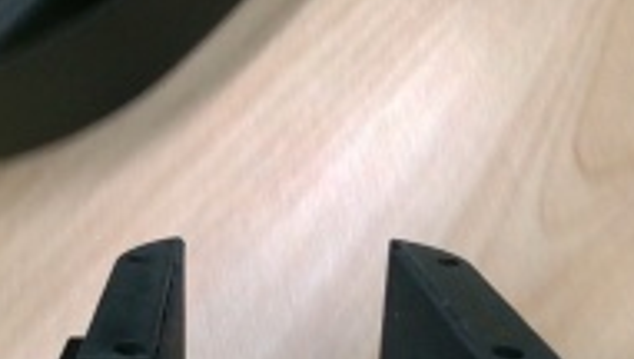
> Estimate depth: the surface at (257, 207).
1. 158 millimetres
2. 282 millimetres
1.
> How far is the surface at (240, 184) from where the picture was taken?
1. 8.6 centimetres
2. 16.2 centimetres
2.
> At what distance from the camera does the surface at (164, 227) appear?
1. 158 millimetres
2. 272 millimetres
1.
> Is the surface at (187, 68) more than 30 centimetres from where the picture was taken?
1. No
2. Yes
1.
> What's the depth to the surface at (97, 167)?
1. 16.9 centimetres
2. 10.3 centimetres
1.
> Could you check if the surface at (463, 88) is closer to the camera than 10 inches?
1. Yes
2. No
1.
